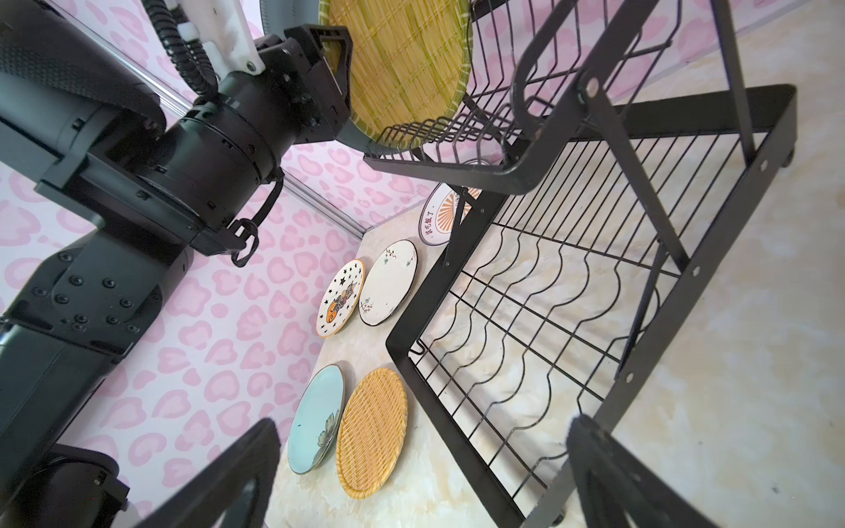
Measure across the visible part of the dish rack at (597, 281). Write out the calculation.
Physical size ≈ 32.2 cm
Opposite edges: (397, 124), (689, 312)
Size in the image = √((689 − 397)² + (312 − 124)²) = 347 px
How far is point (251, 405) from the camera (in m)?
0.747
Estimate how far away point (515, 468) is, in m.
0.310
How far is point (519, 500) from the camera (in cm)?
29.5
